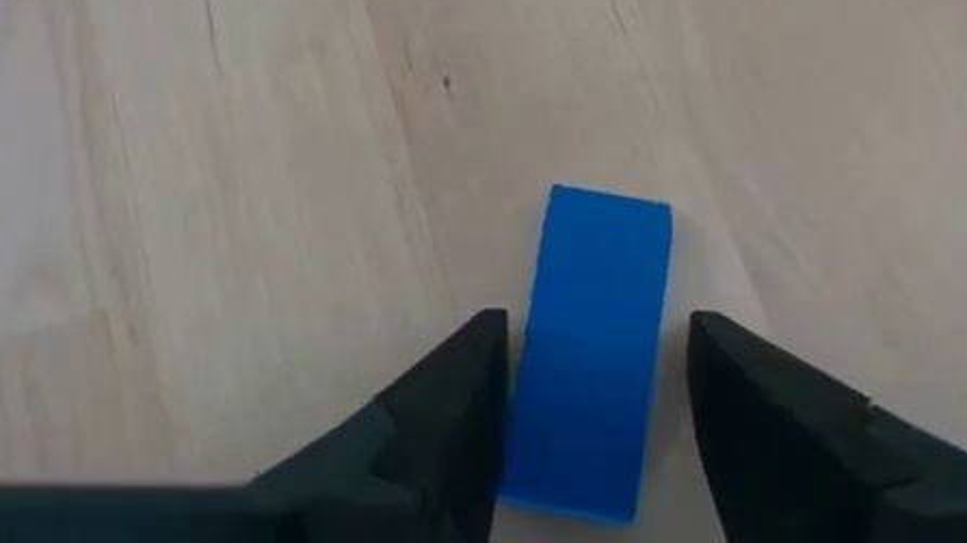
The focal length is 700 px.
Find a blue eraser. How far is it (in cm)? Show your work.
Location: (587, 347)
Opposite edges: (564, 515), (614, 194)
Span in pixels = sqrt((614 - 564)^2 + (515 - 194)^2) = 325 px
Actual span ≈ 4.7 cm
Distance = focal length * actual span / span in pixels = 700 * 4.7 / 325 = 10.1 cm
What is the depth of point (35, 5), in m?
0.122
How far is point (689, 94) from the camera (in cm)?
11.9
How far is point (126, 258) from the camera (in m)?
0.111
